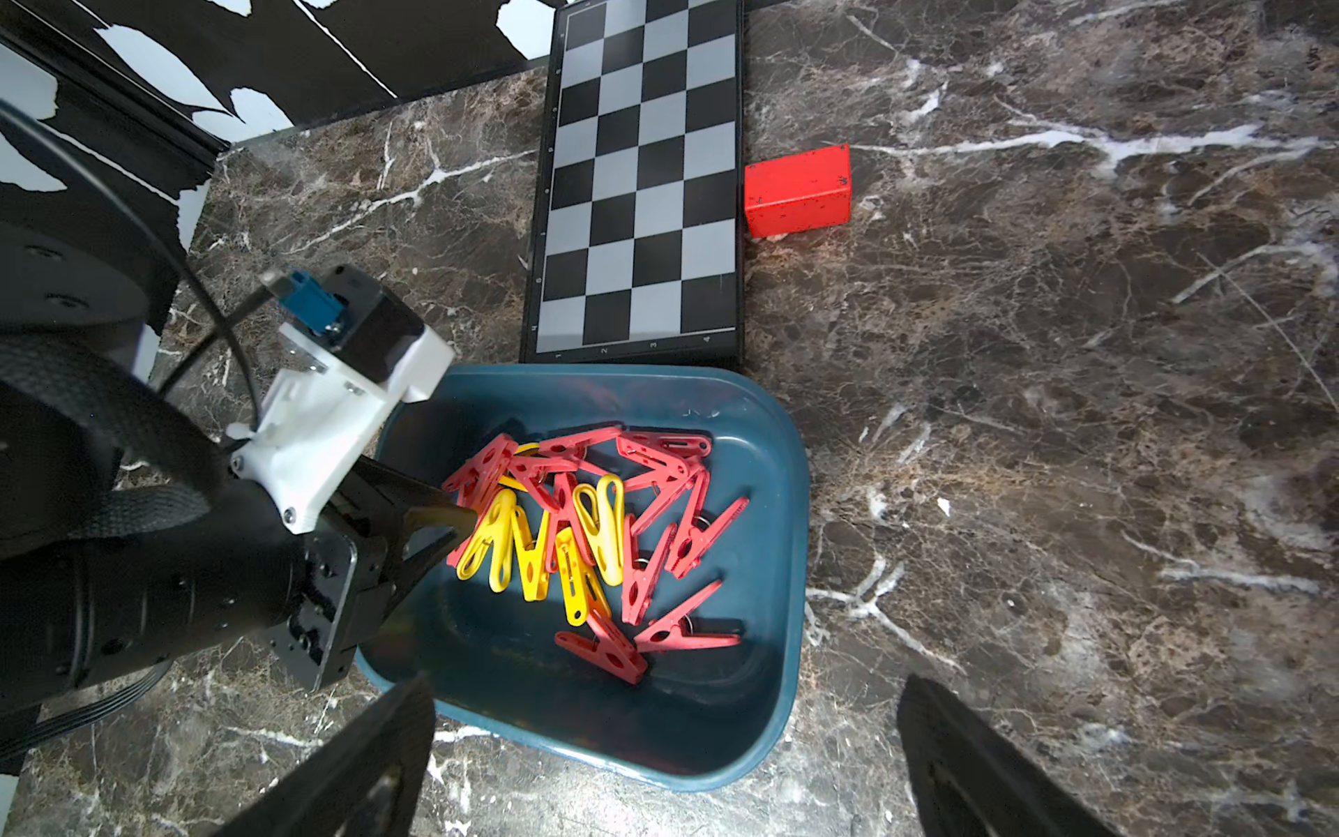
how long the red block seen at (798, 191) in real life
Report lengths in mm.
~58 mm
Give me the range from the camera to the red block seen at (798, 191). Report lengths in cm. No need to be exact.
~27 cm
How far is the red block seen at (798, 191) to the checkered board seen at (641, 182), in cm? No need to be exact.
~10 cm
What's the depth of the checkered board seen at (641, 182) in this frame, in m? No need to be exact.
~0.30 m
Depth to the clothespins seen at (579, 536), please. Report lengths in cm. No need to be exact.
~28 cm
